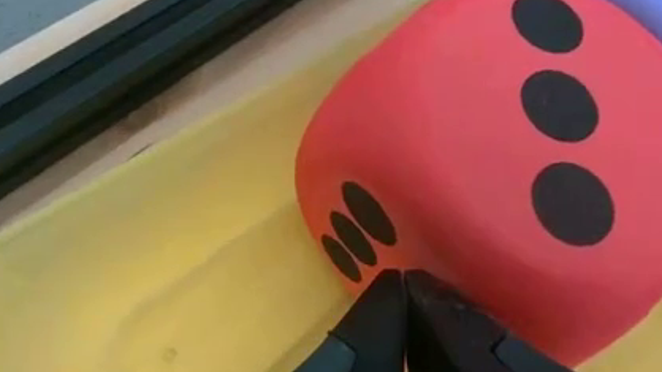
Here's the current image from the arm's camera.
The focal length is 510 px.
How much extra depth does the spot at pixel x=263, y=62 have over the spot at pixel x=406, y=125 in cm? No need to be exact. Tell me briefly. Answer: 10 cm more distance.
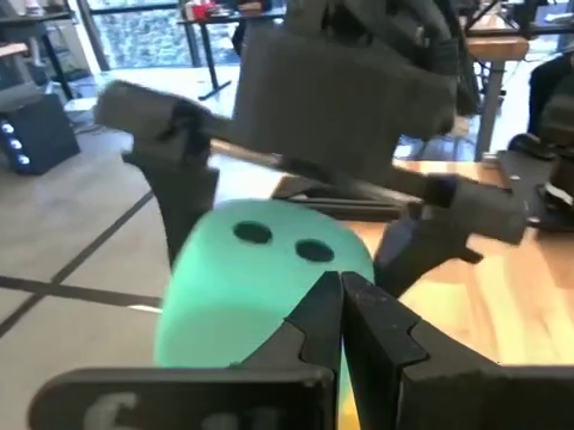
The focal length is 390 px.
How much extra depth does the spot at pixel x=61, y=183 have over the spot at pixel x=105, y=210 in cm? No need to be exact. Tell me briefly. Answer: 43 cm more distance.
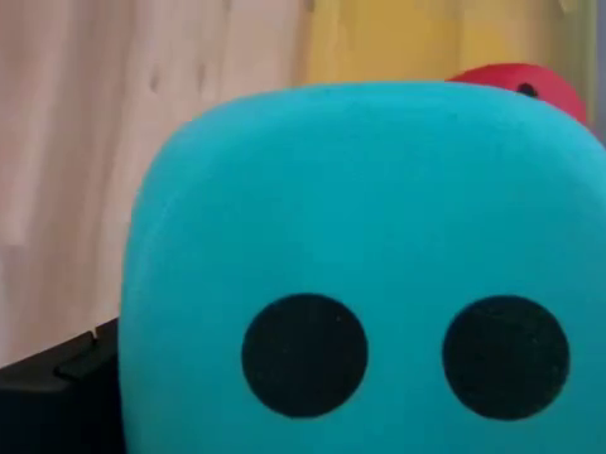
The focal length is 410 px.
How much extra depth does the spot at pixel x=18, y=175 have over the spot at pixel x=135, y=376 in cm? No need to be exact. Tell me briefly. Answer: 16 cm more distance.
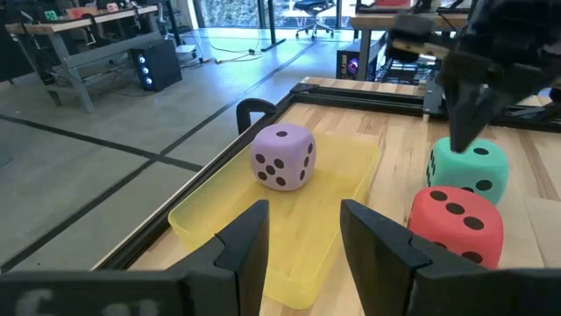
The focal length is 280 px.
How much extra depth does the spot at pixel x=58, y=128 have over the spot at pixel x=540, y=128 in cm? No need to be exact. Tell me briefly. Answer: 225 cm more distance.
